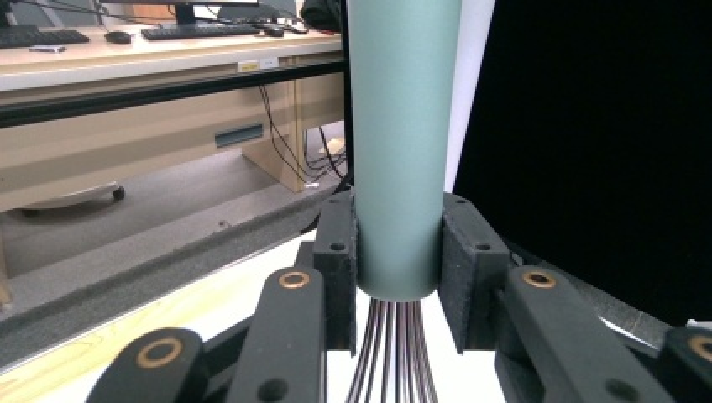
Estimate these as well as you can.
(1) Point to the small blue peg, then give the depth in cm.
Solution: This image doesn't seem to have a small blue peg in it.
(2) Do you see a green handle anywhere? (yes/no)
Solution: yes
(3) Checking: how far is the spot at pixel [638, 84] from my camera right now? Answer in a sentence.
Solution: The distance between the lens and the spot at pixel [638, 84] is 71.4 centimeters.
